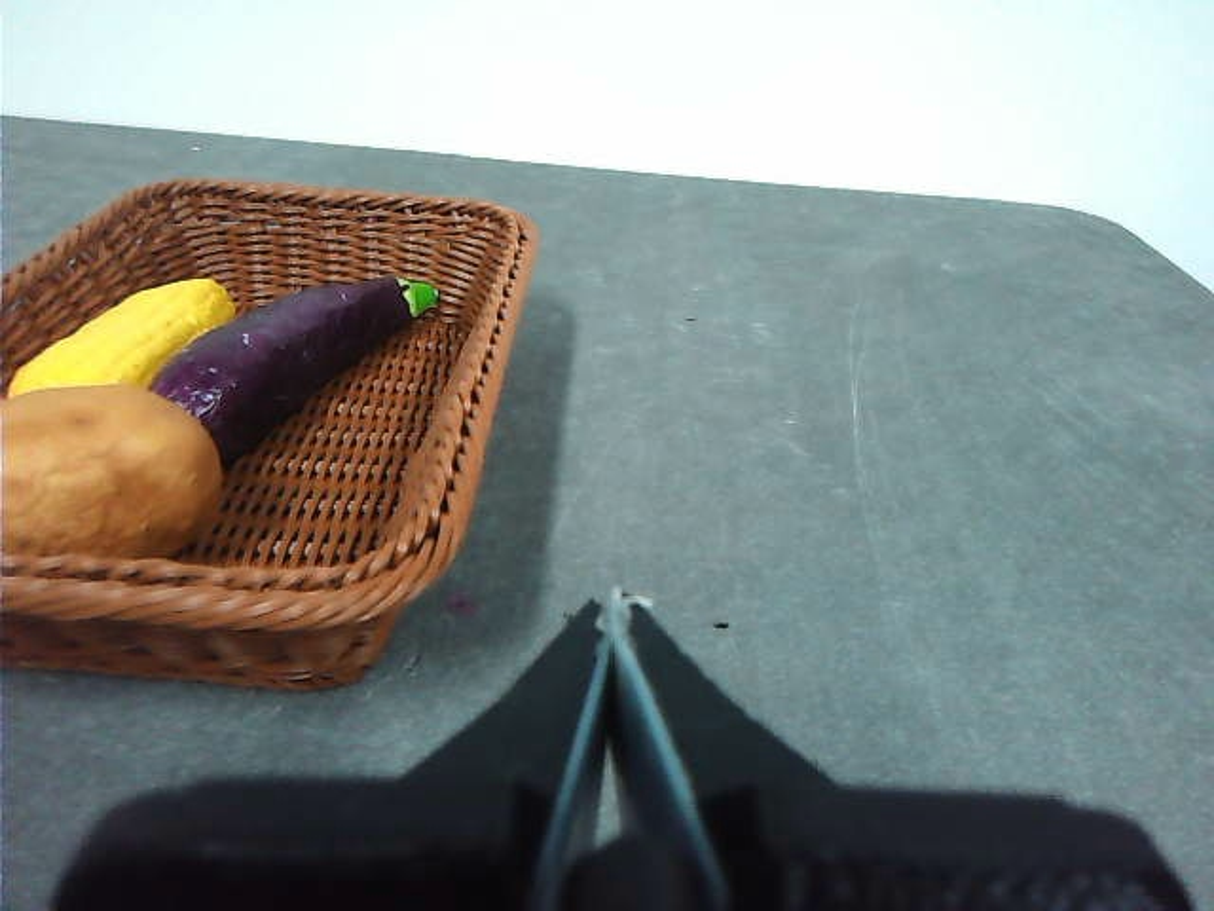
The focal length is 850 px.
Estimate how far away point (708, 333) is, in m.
0.487
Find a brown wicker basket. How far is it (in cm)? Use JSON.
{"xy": [344, 517], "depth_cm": 30.8}
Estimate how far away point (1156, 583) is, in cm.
33.6
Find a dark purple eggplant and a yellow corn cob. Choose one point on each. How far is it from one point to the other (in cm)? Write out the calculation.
Dark purple eggplant: at (247, 374), depth: about 31.1 cm
Yellow corn cob: at (124, 346), depth: about 31.2 cm
Gap in the image plane: about 4.6 cm
Depth gap = 31.2 - 31.1 = 0.1 cm
Distance = sqrt(gap in the image plane^2 + depth gap^2) = sqrt(4.6^2 + 0.1^2) = 4.6 cm
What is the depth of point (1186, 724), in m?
0.278
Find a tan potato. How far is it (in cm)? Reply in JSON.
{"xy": [110, 473], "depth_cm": 24.1}
